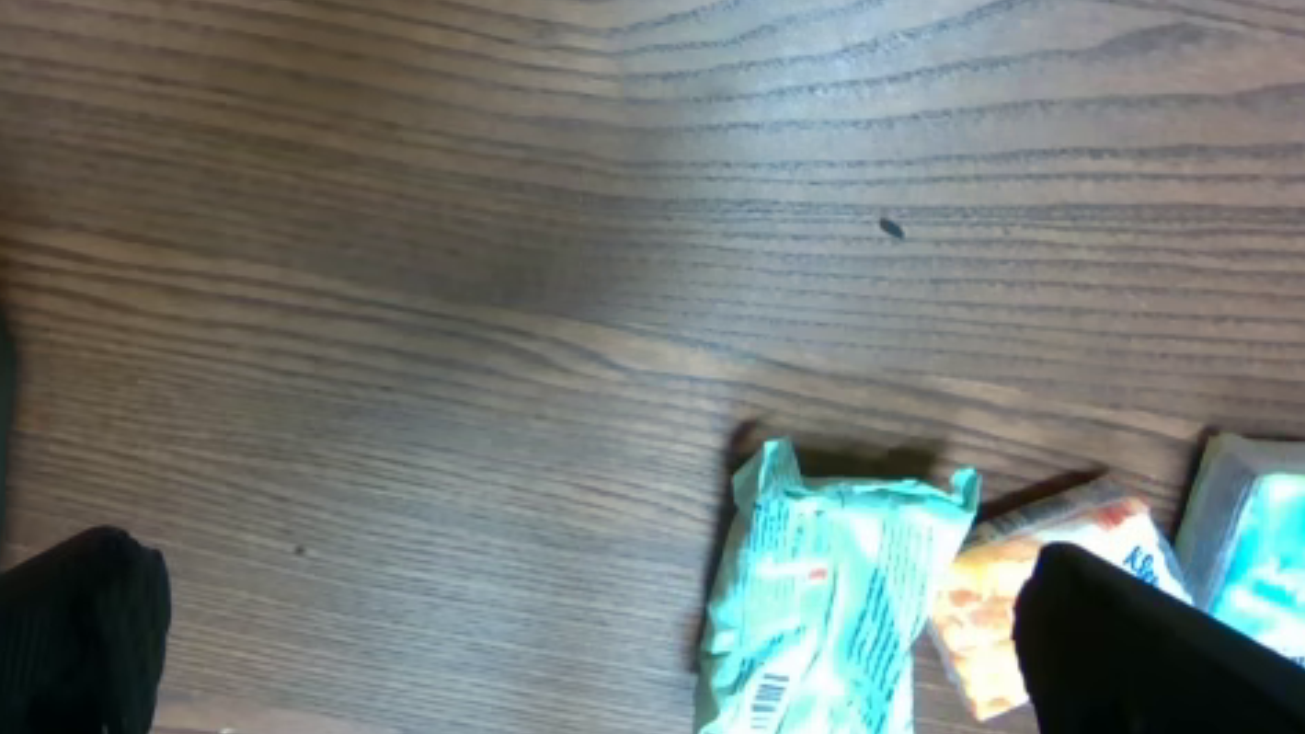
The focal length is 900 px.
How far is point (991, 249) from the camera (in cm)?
27.5
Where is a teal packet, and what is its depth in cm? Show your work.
Pixel: (840, 542)
Edge pixels: (716, 590), (919, 630)
Span in the image = √((919 - 716)² + (630 - 590)²) = 207 px
Real span ≈ 6.4 cm
Depth = focal length · real span / span in the image = 900 · 6.4 / 207 = 27.8 cm
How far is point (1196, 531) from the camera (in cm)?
28.8
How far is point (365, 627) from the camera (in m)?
0.309
